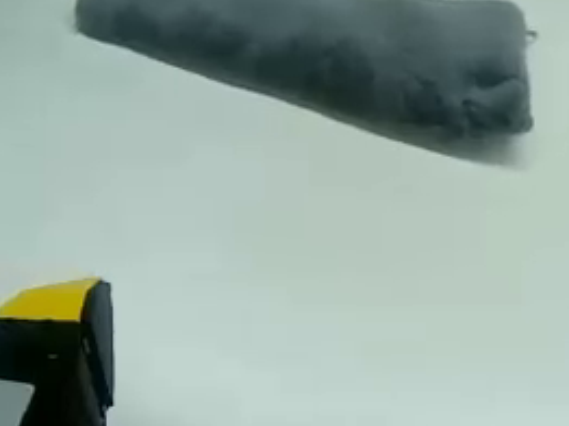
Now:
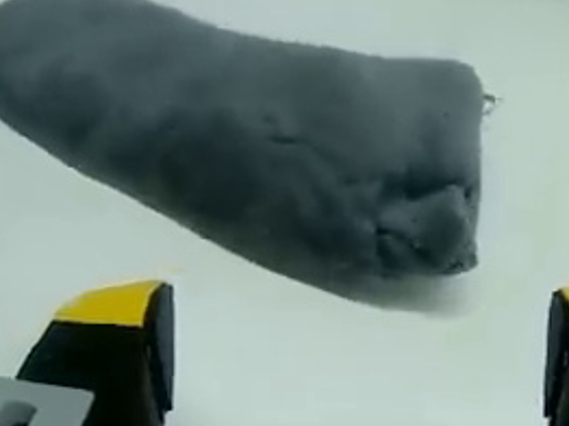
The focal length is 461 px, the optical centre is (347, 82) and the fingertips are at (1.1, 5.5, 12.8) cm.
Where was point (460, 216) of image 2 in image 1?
[519, 95]
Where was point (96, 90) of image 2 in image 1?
[233, 24]
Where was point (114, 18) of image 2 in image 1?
out of view
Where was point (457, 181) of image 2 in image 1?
[515, 76]
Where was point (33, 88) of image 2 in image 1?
[177, 26]
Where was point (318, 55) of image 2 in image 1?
out of view
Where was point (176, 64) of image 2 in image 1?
[289, 4]
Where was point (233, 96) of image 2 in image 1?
[341, 25]
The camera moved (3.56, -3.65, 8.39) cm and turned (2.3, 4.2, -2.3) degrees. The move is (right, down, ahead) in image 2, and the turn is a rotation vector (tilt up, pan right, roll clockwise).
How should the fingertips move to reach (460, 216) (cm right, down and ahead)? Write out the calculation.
In image 1: (519, 95)
Lens distortion: small
Without the rotation = (519, 95) rotated by (-2.3, -4.2, 2.3) degrees = (481, 119)
Shift in y = 119 − 216 = -97 px
Pixels from centre = 119 − 82 = 37 px
Depth = (focal length × move down − pixels from centre × move ahead) / shift = (461 × (-3.65) − 37 × 8.39) / (-97) = (-1682.65 − 310.43) / (-97) = -1993.08 / (-97) = 20.5 cm
Right of the camera ≈ 5.3 cm
Down from the camera ≈ 6.2 cm
From the fingertips = (right, down, depth) − fingertips = (5.3, 6.2, 20.5) − (1.1, 5.5, 12.8) = (4.2, 0.7, 7.7) cm
Between the fingers? no
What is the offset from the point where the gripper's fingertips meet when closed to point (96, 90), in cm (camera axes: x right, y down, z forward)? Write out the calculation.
In image 1: (233, 24)
Lens distortion: too large to triangulate
Depth by eye ≈ 22.4 cm
Right of the camera ≈ -13.6 cm
Down from the camera ≈ 0.4 cm
From the fingertips = (right, down, depth) − fingertips = (-13.6, 0.4, 22.4) − (1.1, 5.5, 12.8) = (-14.7, -5.1, 9.6) cm
Between the fingers? no
